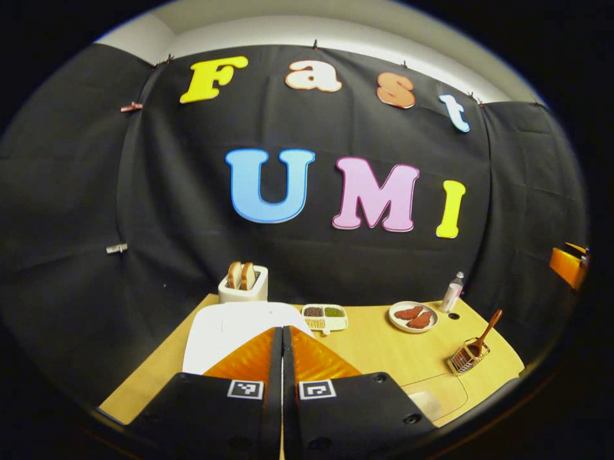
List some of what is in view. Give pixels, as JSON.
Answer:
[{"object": "white rice cooker", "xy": [227, 326]}, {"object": "wooden spoon", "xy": [480, 340]}, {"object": "small bottle", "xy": [452, 292]}, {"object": "wire chopstick holder", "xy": [464, 360]}]

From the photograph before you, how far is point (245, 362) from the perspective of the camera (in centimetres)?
9.0

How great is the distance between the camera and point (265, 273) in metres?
0.670

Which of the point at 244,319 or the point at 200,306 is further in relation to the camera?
the point at 200,306

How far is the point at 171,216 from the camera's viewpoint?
2.209 feet

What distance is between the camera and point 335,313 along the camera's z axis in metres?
0.675

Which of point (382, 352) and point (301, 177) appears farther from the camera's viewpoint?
point (301, 177)

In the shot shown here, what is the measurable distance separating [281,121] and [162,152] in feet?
1.609

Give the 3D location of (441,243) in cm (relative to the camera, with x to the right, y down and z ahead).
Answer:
(64.7, 6.5, 82.0)

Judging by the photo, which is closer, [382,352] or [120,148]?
[382,352]

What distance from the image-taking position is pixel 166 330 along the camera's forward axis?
72.9 centimetres

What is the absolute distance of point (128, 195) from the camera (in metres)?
0.594

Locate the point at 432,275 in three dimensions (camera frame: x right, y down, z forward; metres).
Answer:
(0.621, 0.240, 0.846)

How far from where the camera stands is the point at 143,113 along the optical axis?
0.544 meters

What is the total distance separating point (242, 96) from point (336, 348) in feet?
3.444

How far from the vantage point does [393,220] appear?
2.538ft

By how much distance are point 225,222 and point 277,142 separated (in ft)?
1.284

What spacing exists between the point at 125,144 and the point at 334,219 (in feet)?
3.163
